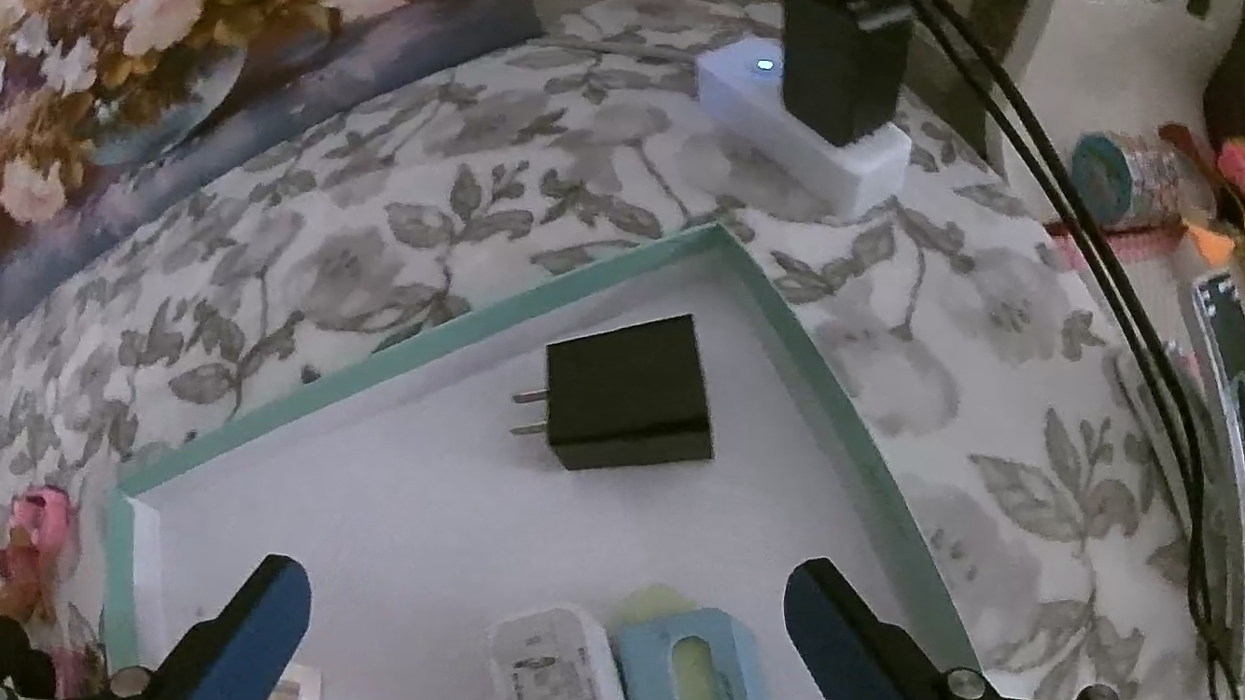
Q1. Moving rightward in the image from the white power strip @ x=804, y=136, is the gripper heading away from or toward the white plug @ x=556, y=696?
A1. away from

Q2. If crop_x is updated from the white power strip @ x=804, y=136's center x to the white plug @ x=556, y=696's center x, does the crop move toward the left or right?
A2. left

